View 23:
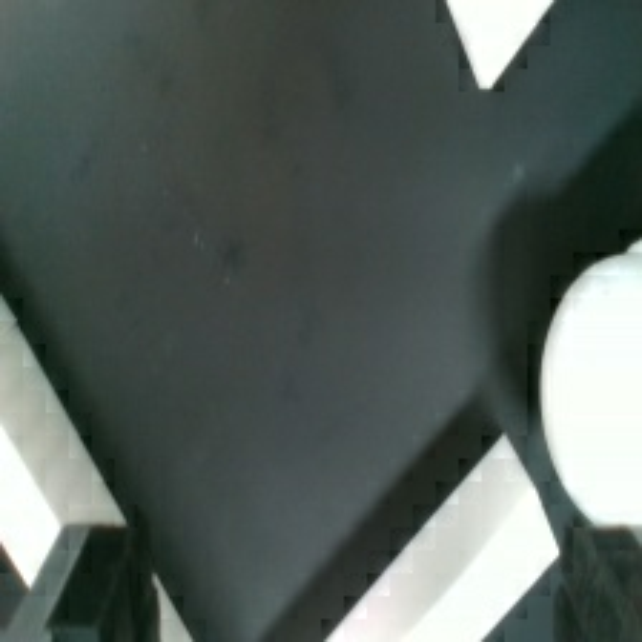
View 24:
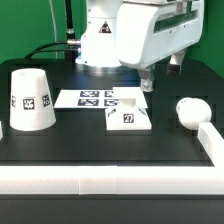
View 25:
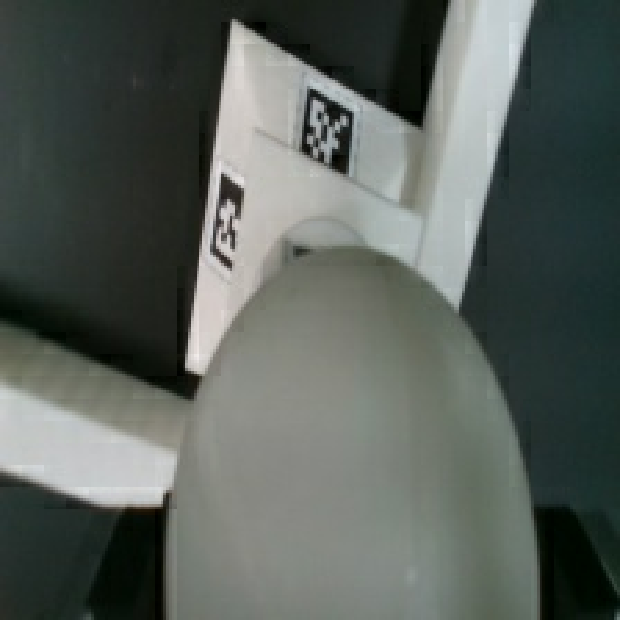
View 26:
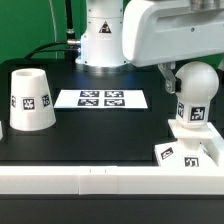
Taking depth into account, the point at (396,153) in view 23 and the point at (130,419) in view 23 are five inches apart.
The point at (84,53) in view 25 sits seven inches from the camera.
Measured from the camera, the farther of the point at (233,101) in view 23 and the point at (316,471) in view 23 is the point at (316,471) in view 23.
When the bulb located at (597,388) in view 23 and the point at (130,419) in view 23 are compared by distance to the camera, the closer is the bulb located at (597,388) in view 23.
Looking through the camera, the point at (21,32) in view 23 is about seven inches away.
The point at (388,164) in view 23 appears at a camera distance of seven inches.
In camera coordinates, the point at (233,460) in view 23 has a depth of eight inches.
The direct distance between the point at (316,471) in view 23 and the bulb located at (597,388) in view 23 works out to four inches.
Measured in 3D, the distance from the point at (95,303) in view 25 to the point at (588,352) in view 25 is nine inches.
